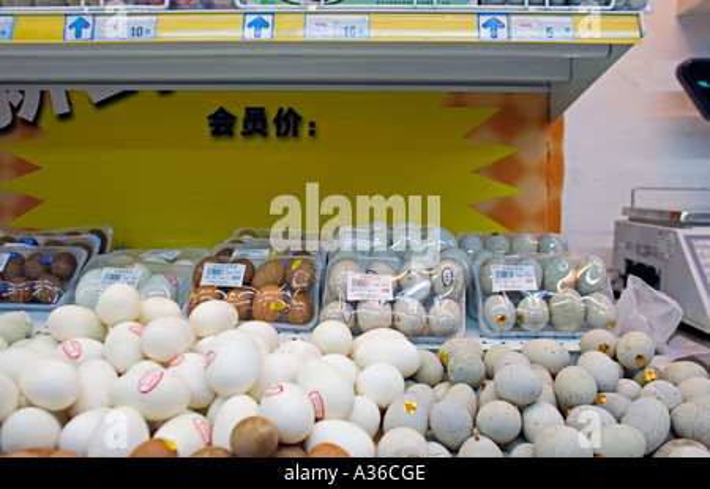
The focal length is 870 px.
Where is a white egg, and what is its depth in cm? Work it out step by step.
Position in the image: (152, 393)
Opposite edges: (111, 388), (190, 398)
Size in the image = √((190 − 111)² + (398 − 388)²) = 80 px
Physical size ≈ 8.4 cm
Distance = focal length × physical size ÷ size in the image = 870 × 8.4 ÷ 80 = 91.3 cm
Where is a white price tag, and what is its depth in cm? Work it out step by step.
Position in the image: (338, 27)
Opposite edges: (306, 27), (368, 27)
Size in the image = 368 − 306 = 62 px
Physical size ≈ 7.9 cm
Distance = focal length × physical size ÷ size in the image = 870 × 7.9 ÷ 62 = 110.9 cm
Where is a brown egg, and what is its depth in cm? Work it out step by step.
Position in the image: (254, 437)
Opposite edges: (231, 440), (278, 436)
Size in the image = √((278 − 231)² + (440 − 436)²) = 47 px
Physical size ≈ 4.7 cm
Distance = focal length × physical size ÷ size in the image = 870 × 4.7 ÷ 47 = 87.0 cm
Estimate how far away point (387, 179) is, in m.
1.621
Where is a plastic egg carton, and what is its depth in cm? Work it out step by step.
Position in the image: (396, 295)
Opposite edges: (324, 286), (464, 305)
Size in the image = √((464 − 324)² + (305 − 286)²) = 141 px
Physical size ≈ 20.5 cm
Distance = focal length × physical size ÷ size in the image = 870 × 20.5 ÷ 141 = 126.5 cm
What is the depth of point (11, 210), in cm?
166.4
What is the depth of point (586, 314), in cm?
127.0
